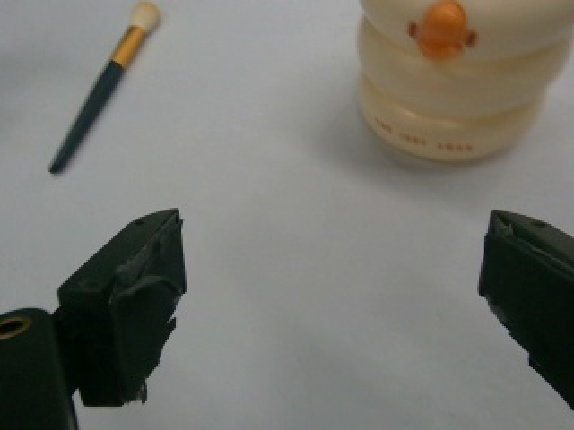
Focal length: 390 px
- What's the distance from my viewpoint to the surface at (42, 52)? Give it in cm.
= 35.0
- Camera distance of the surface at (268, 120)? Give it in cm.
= 25.9
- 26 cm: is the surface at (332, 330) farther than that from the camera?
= No
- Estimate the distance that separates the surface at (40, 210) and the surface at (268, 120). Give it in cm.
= 15.7
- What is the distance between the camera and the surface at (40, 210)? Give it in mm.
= 252
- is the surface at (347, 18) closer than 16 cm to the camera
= No
